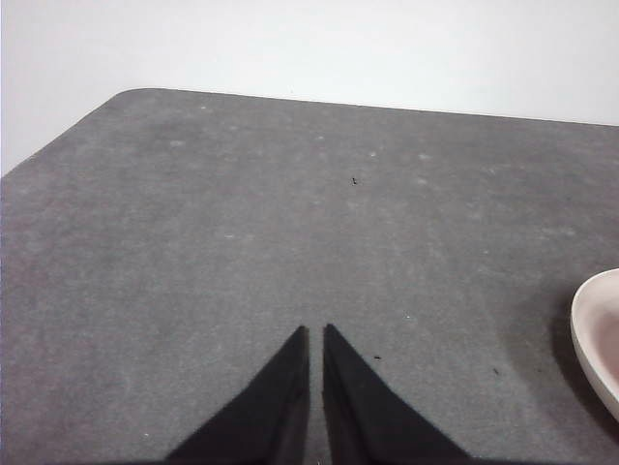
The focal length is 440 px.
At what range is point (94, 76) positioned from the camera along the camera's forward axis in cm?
68.8

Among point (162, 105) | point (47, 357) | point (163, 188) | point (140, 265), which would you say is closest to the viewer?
point (47, 357)

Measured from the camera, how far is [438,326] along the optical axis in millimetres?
300

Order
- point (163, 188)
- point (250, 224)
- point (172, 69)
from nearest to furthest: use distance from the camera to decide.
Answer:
point (250, 224) < point (163, 188) < point (172, 69)

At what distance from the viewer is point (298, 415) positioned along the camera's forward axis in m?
0.096

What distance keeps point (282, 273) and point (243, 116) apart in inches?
14.21

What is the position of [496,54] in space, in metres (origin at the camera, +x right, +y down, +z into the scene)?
(0.274, -0.272, 0.673)

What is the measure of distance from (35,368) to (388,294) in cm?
22.7

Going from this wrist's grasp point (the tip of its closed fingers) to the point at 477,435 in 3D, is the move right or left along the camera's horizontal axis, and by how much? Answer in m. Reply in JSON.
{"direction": "right", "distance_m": 0.084}

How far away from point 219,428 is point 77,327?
0.791 feet

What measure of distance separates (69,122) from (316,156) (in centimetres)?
46.1

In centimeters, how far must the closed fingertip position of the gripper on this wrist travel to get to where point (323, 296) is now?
19.5

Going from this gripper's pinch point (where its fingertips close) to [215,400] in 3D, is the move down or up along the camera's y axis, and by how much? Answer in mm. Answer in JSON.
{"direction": "down", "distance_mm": 61}

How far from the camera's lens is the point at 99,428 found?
0.724ft

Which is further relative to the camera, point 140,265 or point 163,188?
point 163,188

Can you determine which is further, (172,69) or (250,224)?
(172,69)

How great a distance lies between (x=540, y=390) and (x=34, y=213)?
1.334 feet

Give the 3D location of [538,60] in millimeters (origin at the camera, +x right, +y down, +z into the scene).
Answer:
(340, -265, 677)

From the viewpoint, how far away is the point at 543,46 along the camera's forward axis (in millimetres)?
666

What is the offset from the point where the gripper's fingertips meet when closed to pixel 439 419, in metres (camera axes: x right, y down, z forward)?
(0.066, 0.072, 0.117)

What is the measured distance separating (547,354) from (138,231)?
12.58 inches

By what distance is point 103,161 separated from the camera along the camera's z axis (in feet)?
1.544

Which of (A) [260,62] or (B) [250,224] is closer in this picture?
(B) [250,224]

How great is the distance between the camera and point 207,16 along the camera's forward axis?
2.121 ft

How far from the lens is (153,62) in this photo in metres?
0.679

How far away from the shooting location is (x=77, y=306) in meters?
0.290

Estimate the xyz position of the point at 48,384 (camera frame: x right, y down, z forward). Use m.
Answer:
(-0.146, 0.082, 0.239)
